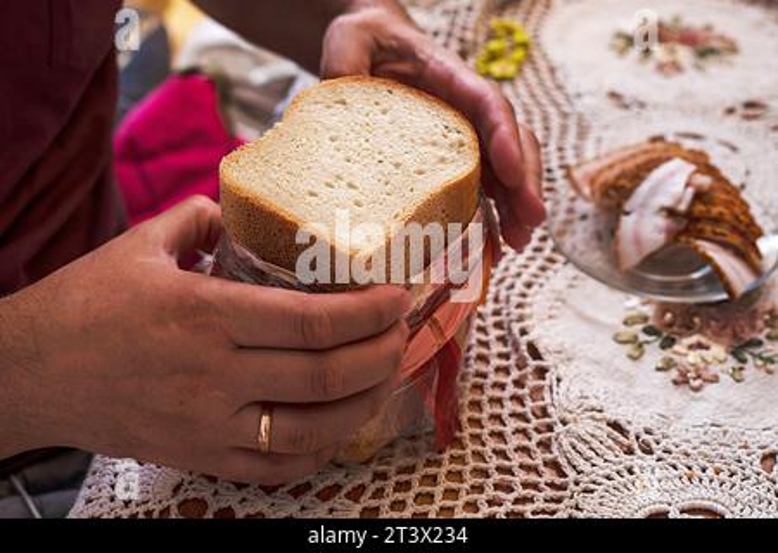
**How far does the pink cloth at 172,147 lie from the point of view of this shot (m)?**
approximately 0.928 m

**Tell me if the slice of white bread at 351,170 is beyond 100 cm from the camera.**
no

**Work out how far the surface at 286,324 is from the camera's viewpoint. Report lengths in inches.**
approximately 22.8 in

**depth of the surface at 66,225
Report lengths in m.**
approximately 0.782 m

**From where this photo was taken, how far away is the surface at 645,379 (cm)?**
approximately 69.4 cm

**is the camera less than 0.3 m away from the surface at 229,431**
no

